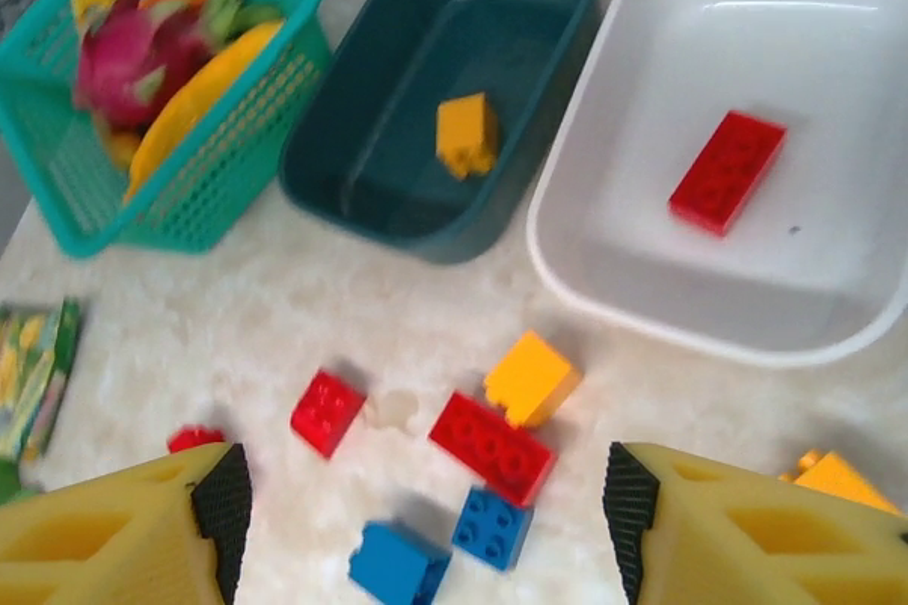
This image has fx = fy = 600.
What does the arm have to do, in the gripper's frame, to bring its fingertips to the blue brick at <490, 530>?

1.3 inches to the right, 7.4 inches down, 5.5 inches forward

Along the approach direction, how far must the gripper still advance to reach the yellow brick at <534, 379>?

approximately 7.1 inches

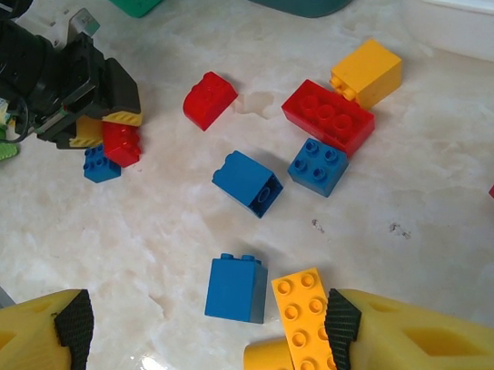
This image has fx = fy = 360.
What does the arm have to do, in the gripper's frame, to bring its fingertips to the white tub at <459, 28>?

6.5 inches to the right, 2.2 inches up, 7.1 inches forward

Along the approach direction, how far must the gripper still advance to reach the yellow brick at <368, 73>?

approximately 7.7 inches

